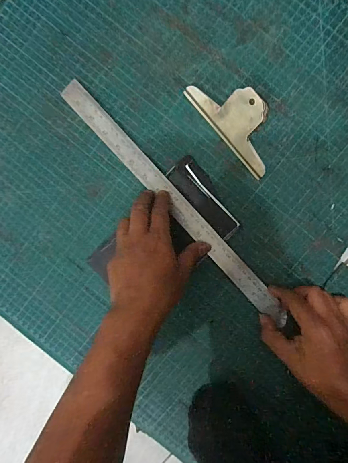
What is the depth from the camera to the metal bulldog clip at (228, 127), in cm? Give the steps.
Edge pixels: (186, 86), (264, 176)
Physical size across the line of sight ~ 14.2 cm
Size in pixels = sqrt((264 - 186)**2 + (176 - 86)**2) = 119 px
Focal length ~ 310 px
Distance from the camera = focal length * physical size / size in pixels = 310 * 14.2 / 119 = 37.0 cm
